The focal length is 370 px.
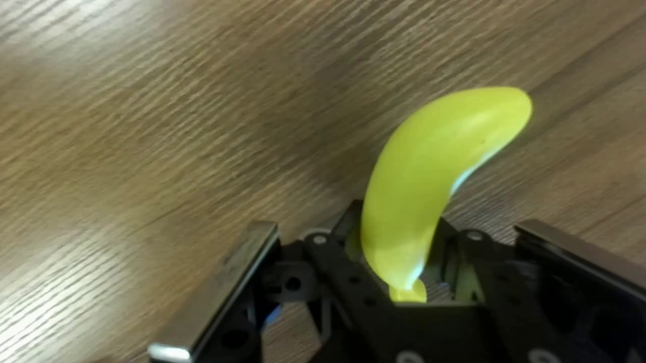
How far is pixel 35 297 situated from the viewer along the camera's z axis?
18.7 cm

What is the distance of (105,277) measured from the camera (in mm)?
189

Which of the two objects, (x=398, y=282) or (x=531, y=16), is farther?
(x=531, y=16)

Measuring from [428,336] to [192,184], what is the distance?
0.134m

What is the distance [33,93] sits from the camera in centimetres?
15.1

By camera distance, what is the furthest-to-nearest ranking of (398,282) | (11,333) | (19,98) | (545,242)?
(11,333) > (19,98) > (545,242) > (398,282)

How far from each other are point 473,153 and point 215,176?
115 mm

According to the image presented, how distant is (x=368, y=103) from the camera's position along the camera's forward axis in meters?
0.174

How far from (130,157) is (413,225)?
12.7 centimetres

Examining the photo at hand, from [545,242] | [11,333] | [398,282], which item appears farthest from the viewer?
[11,333]

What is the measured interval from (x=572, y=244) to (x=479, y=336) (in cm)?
5.4

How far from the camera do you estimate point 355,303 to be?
90 mm

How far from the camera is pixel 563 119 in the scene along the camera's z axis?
0.193 metres

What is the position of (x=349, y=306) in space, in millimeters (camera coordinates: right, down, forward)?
(6, 30, 89)

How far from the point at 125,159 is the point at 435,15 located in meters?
0.153

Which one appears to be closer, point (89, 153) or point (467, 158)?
point (467, 158)

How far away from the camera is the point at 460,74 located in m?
0.175

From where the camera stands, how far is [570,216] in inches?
8.60

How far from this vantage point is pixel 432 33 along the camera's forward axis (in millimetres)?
166

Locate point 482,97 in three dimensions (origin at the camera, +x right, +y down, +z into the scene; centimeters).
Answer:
(5.3, -2.9, 12.4)

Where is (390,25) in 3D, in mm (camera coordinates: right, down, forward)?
(29, -69, 162)

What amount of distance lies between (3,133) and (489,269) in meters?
0.193

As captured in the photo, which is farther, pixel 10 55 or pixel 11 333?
pixel 11 333
